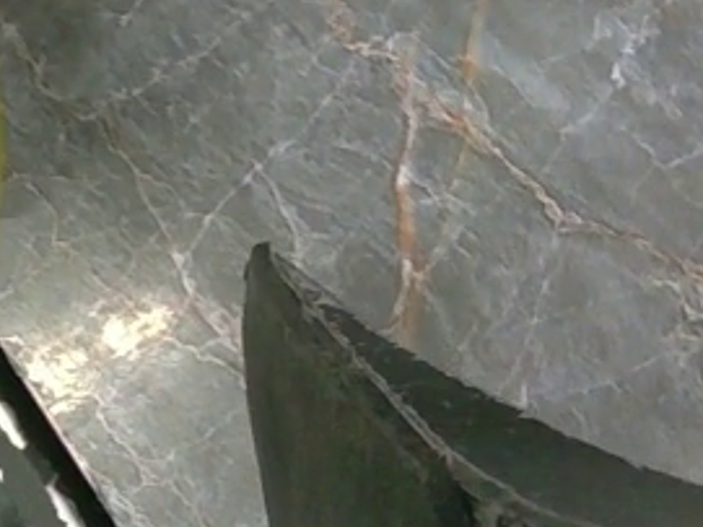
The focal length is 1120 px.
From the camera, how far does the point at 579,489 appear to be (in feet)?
0.268

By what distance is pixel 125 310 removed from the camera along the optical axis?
222 millimetres

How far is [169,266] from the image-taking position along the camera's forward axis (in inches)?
8.68

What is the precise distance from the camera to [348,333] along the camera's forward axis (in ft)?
0.381

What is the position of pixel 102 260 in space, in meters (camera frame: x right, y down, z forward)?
(-0.049, 0.000, 0.220)

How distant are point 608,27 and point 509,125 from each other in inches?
0.94

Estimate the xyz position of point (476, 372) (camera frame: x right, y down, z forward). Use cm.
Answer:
(2.2, 2.0, 22.8)

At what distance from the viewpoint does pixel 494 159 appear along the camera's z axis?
0.715ft

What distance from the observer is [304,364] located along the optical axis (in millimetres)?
113

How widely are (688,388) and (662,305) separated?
1.6cm

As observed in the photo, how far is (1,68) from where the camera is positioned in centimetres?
21.0

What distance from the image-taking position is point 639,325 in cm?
22.6

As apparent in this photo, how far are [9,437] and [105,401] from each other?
0.073ft

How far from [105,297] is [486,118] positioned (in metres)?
0.080

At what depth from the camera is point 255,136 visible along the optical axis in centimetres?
21.5

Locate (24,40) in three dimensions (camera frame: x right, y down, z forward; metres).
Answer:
(-0.063, -0.043, 0.208)
